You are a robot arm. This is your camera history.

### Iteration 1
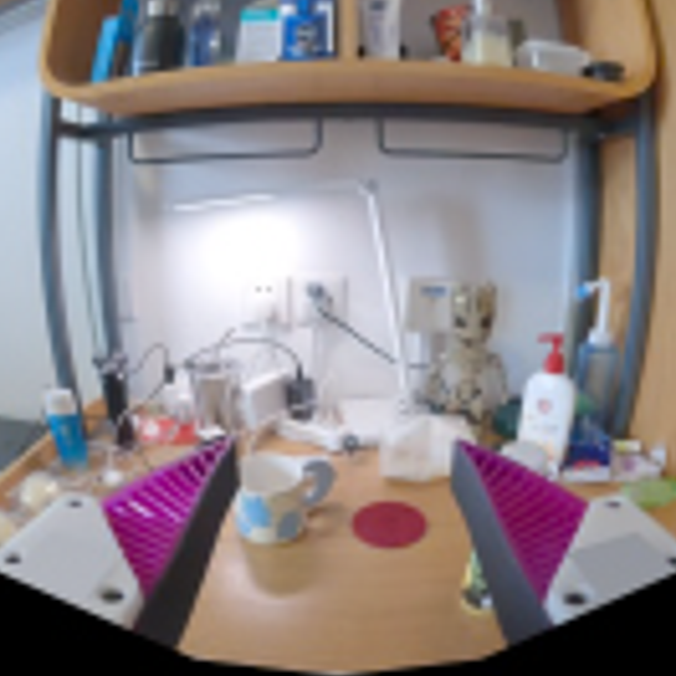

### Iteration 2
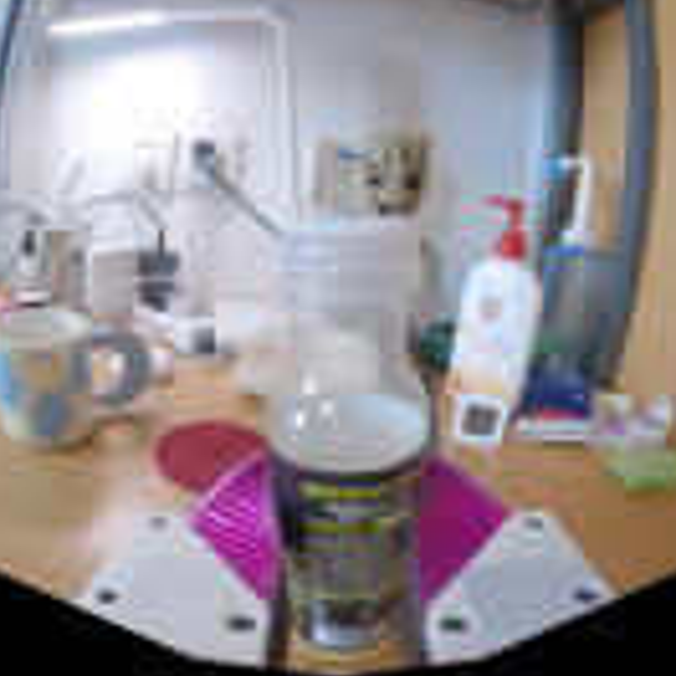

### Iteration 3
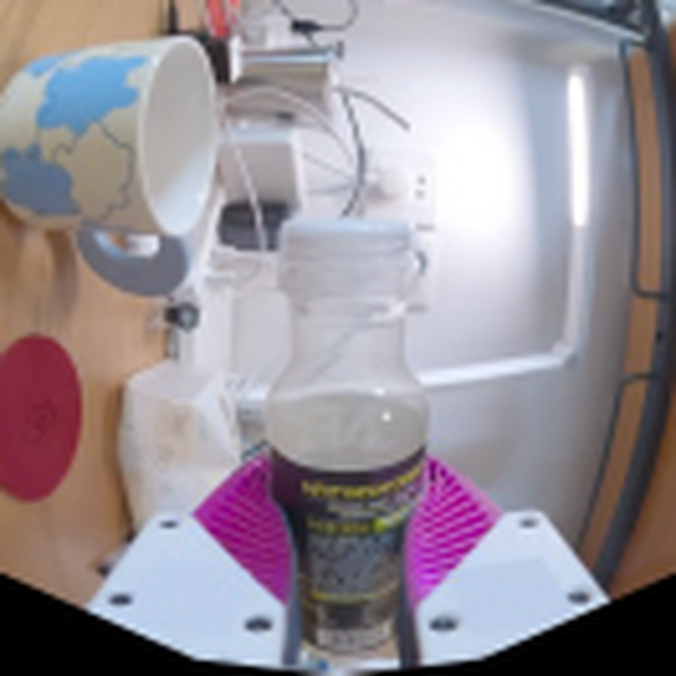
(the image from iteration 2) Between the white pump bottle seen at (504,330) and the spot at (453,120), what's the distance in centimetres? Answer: 33.8 cm
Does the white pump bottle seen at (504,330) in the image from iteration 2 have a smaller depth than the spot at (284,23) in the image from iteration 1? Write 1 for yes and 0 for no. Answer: 1
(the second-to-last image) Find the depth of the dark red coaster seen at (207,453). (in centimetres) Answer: 31.2 cm
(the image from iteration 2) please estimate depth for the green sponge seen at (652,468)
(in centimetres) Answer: 28.4 cm
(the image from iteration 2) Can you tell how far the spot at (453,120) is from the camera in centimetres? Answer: 54.7 cm
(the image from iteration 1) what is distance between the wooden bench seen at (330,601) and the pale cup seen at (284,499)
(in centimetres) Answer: 12.3 cm
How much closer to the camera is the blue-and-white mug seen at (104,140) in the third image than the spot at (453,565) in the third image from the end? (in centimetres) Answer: 30.6 cm
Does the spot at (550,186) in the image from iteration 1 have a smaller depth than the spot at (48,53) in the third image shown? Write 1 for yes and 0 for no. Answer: 0
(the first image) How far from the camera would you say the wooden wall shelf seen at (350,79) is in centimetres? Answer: 45.8 cm
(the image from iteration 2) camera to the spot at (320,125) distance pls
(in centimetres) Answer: 54.2 cm
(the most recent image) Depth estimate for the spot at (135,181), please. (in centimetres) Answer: 13.2 cm
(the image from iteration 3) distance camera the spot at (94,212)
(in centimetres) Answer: 14.5 cm
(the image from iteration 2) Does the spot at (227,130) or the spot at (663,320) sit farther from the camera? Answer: the spot at (227,130)
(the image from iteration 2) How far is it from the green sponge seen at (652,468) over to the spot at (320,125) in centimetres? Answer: 54.8 cm
